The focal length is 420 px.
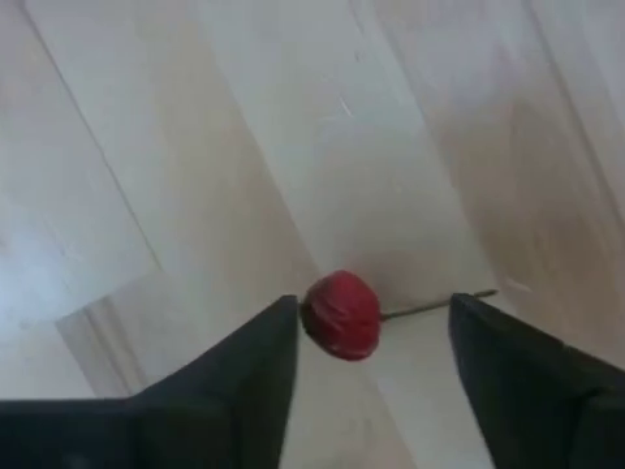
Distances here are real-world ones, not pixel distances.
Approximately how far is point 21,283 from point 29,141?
4.6cm

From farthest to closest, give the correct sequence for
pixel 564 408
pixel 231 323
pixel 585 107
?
pixel 231 323 > pixel 585 107 > pixel 564 408

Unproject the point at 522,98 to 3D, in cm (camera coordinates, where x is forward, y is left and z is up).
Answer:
(10.6, -5.4, 3.5)

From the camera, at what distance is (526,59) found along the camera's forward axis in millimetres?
105

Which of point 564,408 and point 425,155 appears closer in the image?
point 564,408

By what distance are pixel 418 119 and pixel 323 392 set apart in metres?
0.084

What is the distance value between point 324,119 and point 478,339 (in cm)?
6.9

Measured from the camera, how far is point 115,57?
12.5 centimetres

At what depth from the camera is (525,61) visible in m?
0.105

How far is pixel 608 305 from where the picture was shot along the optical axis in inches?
4.30

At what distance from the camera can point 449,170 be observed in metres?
0.112

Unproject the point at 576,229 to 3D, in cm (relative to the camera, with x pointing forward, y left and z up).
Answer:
(10.8, -7.0, 0.1)

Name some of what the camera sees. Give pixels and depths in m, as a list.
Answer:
- small red stemmed fruit (341, 314): 0.105 m

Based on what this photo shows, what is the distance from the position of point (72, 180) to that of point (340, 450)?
0.117 metres

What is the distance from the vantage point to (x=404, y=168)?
0.114 meters

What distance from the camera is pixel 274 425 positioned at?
0.079 metres

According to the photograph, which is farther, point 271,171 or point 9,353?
point 9,353

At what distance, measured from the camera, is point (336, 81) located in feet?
0.374
